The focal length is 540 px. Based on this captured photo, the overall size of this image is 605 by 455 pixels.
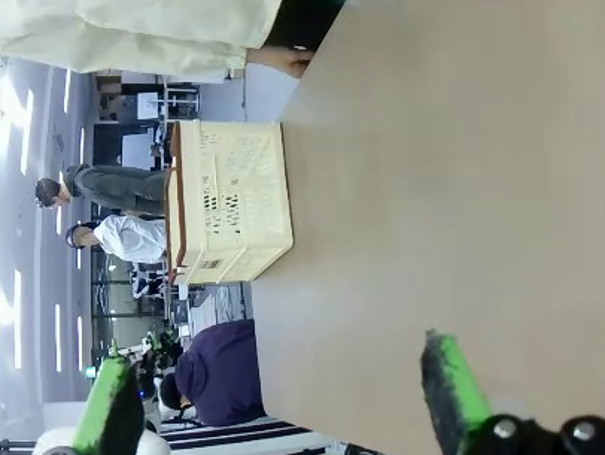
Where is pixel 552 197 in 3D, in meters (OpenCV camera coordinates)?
(0.179, -0.020, 0.359)

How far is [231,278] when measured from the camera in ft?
3.954

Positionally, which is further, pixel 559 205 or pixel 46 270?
pixel 46 270

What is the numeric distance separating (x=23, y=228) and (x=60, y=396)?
1.566 m

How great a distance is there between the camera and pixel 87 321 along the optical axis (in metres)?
4.862

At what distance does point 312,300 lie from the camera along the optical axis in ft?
2.917

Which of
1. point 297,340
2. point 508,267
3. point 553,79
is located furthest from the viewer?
point 297,340

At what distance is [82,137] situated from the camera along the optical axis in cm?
483.0

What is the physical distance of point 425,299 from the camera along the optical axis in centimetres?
53.9

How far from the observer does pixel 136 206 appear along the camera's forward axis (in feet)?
9.319

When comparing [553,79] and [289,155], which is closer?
[553,79]

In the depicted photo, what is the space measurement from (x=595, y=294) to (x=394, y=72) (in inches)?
13.89

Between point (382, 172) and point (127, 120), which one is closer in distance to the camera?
point (382, 172)

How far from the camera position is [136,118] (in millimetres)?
4991

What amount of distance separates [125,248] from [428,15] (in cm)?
312.8

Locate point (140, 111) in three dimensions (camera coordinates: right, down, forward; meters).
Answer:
(-1.578, -1.131, 5.015)

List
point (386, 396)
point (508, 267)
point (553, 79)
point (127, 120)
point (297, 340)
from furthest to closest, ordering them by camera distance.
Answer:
point (127, 120)
point (297, 340)
point (386, 396)
point (508, 267)
point (553, 79)

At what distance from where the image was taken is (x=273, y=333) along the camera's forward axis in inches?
44.80

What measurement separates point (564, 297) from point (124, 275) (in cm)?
500.3

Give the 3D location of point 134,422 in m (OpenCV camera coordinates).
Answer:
(-0.043, 0.051, 0.128)

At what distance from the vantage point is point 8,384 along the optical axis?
341.2cm

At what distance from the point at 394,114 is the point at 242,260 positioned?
0.537 meters

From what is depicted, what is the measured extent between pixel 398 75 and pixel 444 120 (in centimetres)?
10.9
